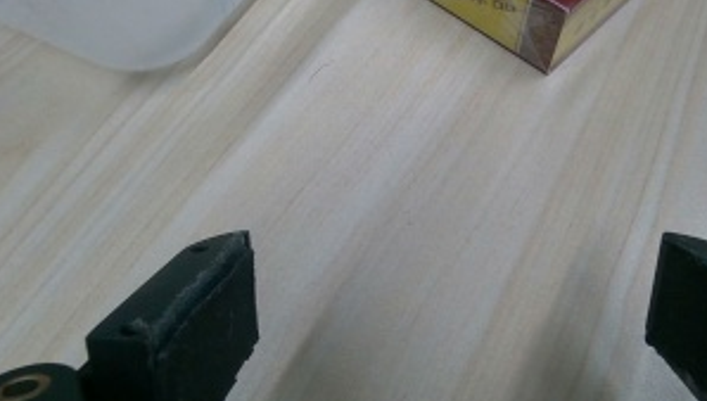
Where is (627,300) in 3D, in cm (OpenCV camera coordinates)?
(6.6, 2.4, 11.6)

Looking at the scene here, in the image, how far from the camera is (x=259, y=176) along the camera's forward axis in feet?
0.469

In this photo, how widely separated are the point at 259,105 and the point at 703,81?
5.17 inches

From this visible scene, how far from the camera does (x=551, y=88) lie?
148mm

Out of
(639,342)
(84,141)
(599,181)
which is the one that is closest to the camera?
(639,342)

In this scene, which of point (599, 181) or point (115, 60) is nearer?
point (599, 181)

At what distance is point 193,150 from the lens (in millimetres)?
149

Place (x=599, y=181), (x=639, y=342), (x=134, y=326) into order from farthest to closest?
(x=599, y=181) > (x=639, y=342) > (x=134, y=326)

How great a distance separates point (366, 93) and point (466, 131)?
1.25 inches

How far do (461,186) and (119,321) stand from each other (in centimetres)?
9.2

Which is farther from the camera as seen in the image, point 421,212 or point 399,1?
point 399,1

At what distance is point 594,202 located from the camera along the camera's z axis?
12.9 cm

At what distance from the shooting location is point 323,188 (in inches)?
5.47

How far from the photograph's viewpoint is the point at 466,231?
0.129m

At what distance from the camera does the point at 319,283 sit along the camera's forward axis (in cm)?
12.6

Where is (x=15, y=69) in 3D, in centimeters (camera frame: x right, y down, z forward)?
(-10.3, -4.0, 17.0)

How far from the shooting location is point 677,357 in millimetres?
82

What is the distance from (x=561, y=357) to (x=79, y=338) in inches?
4.44

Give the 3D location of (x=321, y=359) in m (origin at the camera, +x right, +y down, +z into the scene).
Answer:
(-0.007, 0.036, 0.117)

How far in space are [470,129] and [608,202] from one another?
0.042 m

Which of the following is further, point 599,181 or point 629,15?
point 629,15

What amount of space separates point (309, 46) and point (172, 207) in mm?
65

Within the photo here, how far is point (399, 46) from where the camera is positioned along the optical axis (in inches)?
6.33
